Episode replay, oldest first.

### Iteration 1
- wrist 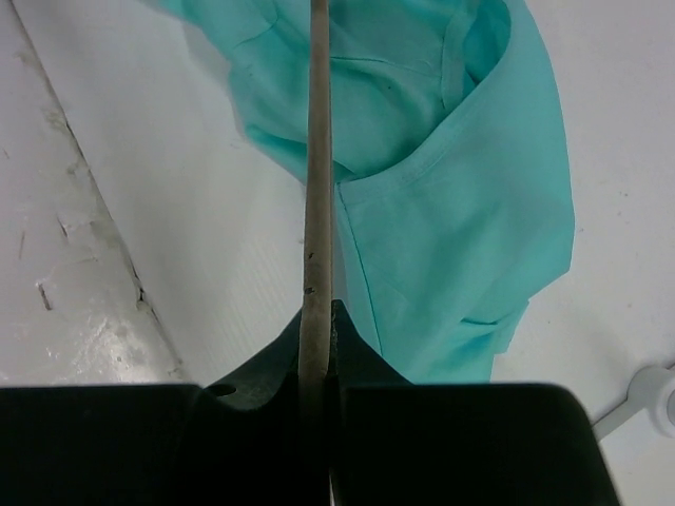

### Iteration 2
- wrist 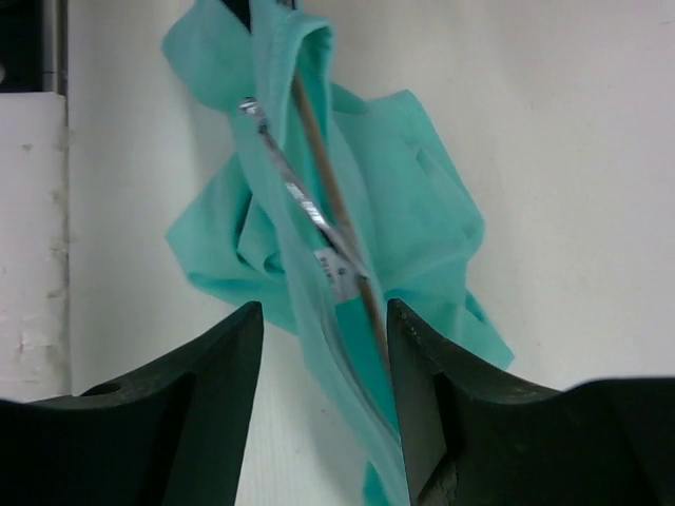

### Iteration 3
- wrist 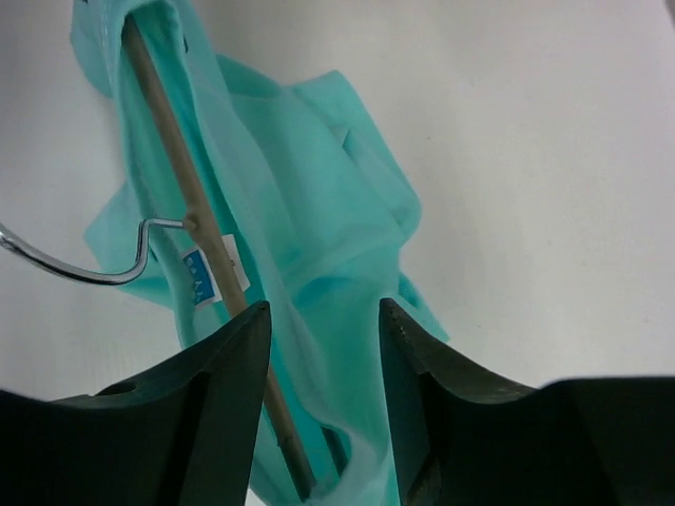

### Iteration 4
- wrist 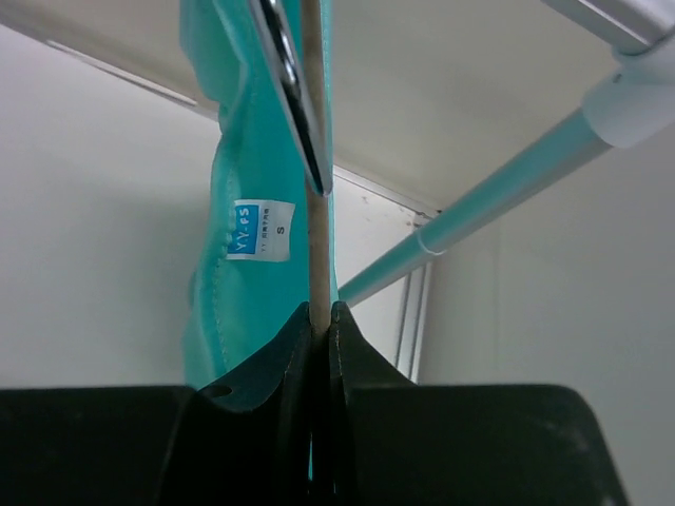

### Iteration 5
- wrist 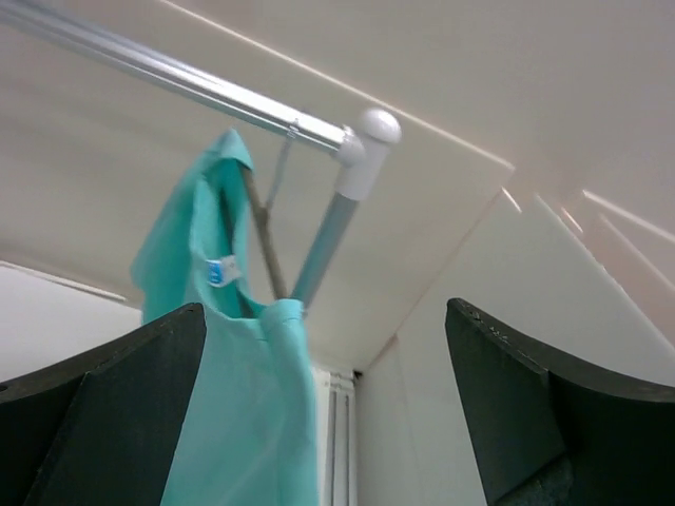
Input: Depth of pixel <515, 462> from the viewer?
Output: About 3.6 inches from the camera.
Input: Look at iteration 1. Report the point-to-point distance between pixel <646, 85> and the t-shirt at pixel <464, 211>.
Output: Around 10.7 inches, point to point.
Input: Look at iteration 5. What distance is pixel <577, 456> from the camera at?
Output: Roughly 2.6 inches.
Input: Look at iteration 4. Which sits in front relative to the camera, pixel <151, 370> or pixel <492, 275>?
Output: Pretty sure it's pixel <151, 370>.
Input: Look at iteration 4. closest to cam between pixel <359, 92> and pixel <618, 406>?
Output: Pretty sure it's pixel <618, 406>.
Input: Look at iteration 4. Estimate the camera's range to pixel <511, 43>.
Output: Pixel <511, 43> sits about 20.3 inches away.
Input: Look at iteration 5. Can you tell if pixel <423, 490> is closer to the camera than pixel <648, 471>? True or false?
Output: false
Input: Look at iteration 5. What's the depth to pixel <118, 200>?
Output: Maybe 28.2 inches.
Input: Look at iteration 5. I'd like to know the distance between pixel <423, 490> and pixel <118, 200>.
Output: Roughly 26.8 inches in a straight line.
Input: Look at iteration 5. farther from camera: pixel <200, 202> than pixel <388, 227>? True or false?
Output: false
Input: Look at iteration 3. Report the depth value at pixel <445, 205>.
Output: Its depth is about 14.7 inches.
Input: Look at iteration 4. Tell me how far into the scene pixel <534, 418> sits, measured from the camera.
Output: Maybe 1.3 inches.
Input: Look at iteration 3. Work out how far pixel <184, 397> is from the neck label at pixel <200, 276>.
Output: Approximately 4.0 inches.
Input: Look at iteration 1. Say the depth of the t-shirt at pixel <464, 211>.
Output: That's 10.3 inches.
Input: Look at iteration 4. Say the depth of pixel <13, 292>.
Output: I'd estimate 20.7 inches.
